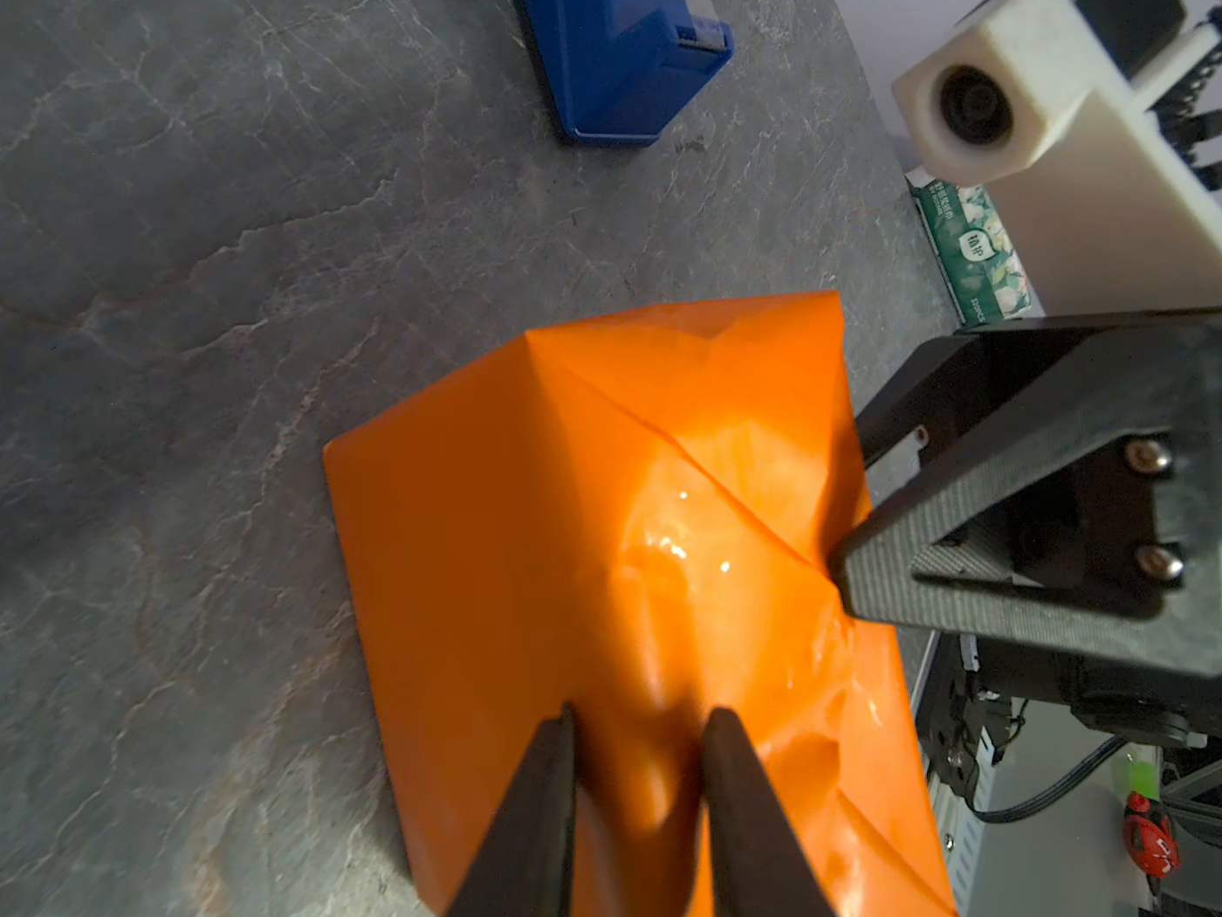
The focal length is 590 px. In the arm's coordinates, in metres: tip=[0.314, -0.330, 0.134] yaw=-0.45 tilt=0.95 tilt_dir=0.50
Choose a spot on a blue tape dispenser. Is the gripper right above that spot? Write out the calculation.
Blue tape dispenser: pixel (610, 18)
Going straight down, the gripper lands at: (619, 757)
Error right in the picture ≈ 0.050 m
Error up in the picture ≈ 0.225 m
Picture right, in the arm's axes = (cos(yaw), sin(yaw)) = (cos(-0.45), sin(-0.45)) = (0.900, -0.435)
Picture up, in the arm's axes = (-sin(yaw), cos(yaw)) = (0.435, 0.900)
Move = error right × picture right + error up × picture up = 0.050 × (0.900, -0.435) + 0.225 × (0.435, 0.900) = (0.143, 0.181) m
New position = tip + move = (0.314, -0.330) + (0.143, 0.181) = (0.457, -0.149) m
Length of the move = √(0.143² + 0.181²) = 0.231 m
Lined up (within 0.02 m)? 0.231 ≥ 0.02, so no
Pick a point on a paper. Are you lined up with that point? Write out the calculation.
Paper: pixel (593, 516)
Going straight down, the gripper lands at: (619, 757)
Error right in the picture ≈ -0.012 m
Error up in the picture ≈ 0.034 m
Picture right, in the arm's axes = (cos(yaw), sin(yaw)) = (cos(-0.45), sin(-0.45)) = (0.900, -0.435)
Picture up, in the arm's axes = (-sin(yaw), cos(yaw)) = (0.435, 0.900)
Move = error right × picture right + error up × picture up = -0.012 × (0.900, -0.435) + 0.034 × (0.435, 0.900) = (0.004, 0.036) m
New position = tip + move = (0.314, -0.330) + (0.004, 0.036) = (0.318, -0.294) m
Length of the move = √(0.004² + 0.036²) = 0.036 m
Lined up (within 0.02 m)? 0.036 ≥ 0.02, so no
